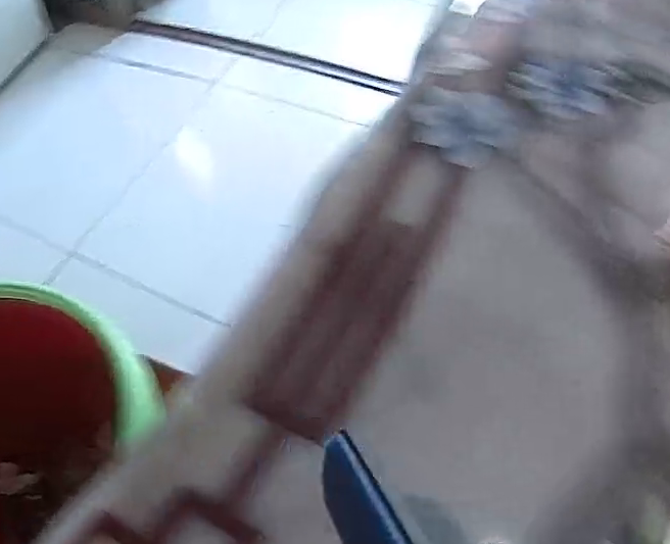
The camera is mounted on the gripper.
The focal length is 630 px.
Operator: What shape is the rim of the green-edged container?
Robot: Round
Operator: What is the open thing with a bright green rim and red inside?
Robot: A bin or bucket
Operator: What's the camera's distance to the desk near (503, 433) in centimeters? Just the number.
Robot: 26.3
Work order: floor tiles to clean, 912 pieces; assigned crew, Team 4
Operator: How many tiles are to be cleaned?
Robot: 912 pieces
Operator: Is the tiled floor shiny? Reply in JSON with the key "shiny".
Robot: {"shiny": true}
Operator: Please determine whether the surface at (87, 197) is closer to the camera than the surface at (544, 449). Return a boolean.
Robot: False
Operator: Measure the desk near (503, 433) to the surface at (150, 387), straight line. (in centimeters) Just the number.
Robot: 19.8
